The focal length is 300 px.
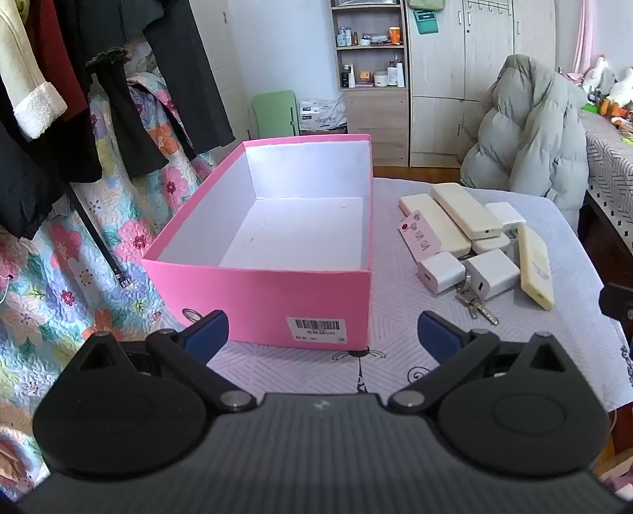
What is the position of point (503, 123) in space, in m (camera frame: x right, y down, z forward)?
(0.664, -0.440, 0.846)

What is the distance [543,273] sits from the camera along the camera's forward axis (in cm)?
27.2

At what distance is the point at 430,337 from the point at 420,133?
210.4 centimetres

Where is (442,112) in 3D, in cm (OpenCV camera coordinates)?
(85.5, -91.8, 177.3)

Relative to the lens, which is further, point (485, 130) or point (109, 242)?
point (485, 130)

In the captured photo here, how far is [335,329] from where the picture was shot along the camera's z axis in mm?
244

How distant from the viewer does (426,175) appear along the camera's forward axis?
2.003m

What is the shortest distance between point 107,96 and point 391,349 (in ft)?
3.519

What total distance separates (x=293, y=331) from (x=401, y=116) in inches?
78.23

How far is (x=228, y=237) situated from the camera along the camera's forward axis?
0.401 m

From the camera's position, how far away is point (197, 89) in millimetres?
850

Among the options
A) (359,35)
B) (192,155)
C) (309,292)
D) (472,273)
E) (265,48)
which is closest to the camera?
(309,292)

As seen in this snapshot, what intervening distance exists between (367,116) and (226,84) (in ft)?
3.585

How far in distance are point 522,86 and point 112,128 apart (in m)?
1.375

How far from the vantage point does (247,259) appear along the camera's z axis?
1.263 feet

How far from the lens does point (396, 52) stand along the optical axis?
1727mm

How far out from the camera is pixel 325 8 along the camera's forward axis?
64.63 inches

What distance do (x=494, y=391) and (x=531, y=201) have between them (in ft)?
1.702

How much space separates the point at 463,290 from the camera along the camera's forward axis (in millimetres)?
296

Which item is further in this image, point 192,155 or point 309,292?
point 192,155

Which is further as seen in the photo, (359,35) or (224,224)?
(359,35)

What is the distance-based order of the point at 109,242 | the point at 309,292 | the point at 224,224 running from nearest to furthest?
the point at 309,292, the point at 224,224, the point at 109,242

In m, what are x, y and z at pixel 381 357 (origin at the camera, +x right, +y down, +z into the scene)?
(0.059, 0.105, 0.259)
